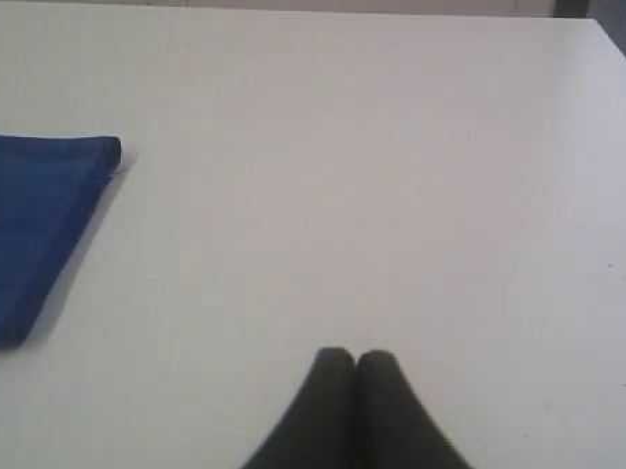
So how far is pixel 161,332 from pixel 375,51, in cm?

37.5 cm

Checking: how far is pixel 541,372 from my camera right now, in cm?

32.1 cm

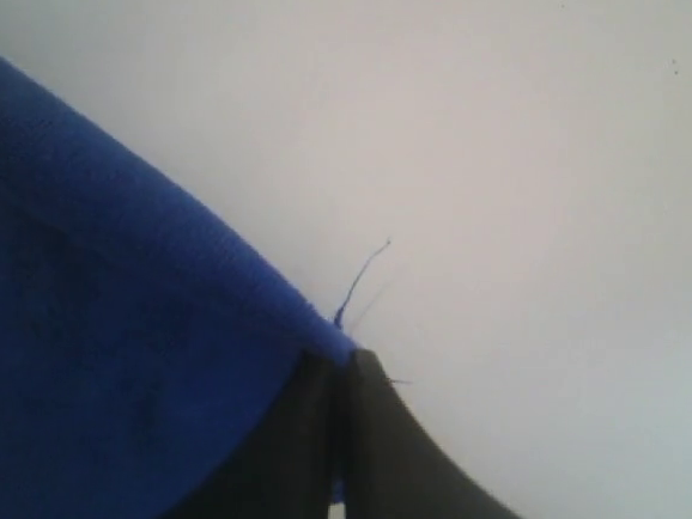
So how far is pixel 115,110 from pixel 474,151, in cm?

12.6 cm

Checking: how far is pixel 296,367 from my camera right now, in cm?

10.6 cm

